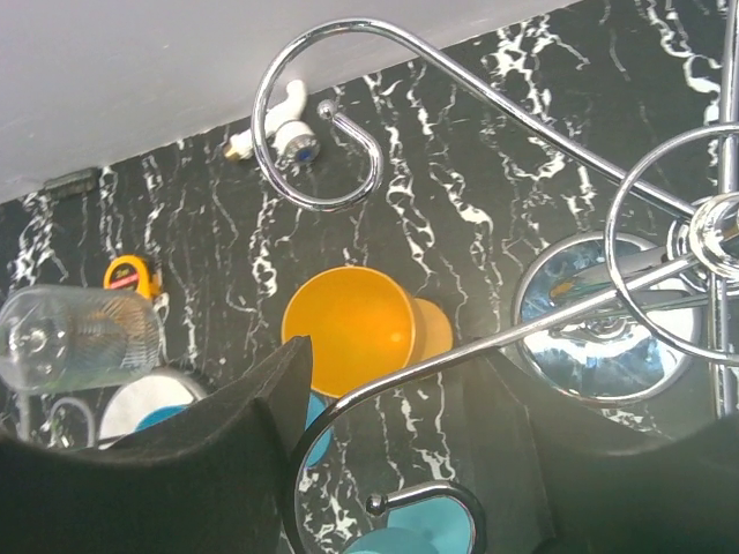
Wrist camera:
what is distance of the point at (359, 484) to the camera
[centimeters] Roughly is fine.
roughly 46 cm
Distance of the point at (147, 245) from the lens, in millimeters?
roughly 572 mm
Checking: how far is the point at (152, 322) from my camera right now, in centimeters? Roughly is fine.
roughly 36 cm
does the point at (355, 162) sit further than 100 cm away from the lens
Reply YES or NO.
NO
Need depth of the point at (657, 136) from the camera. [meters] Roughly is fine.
roughly 0.42 m
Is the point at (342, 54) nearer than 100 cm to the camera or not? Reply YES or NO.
YES
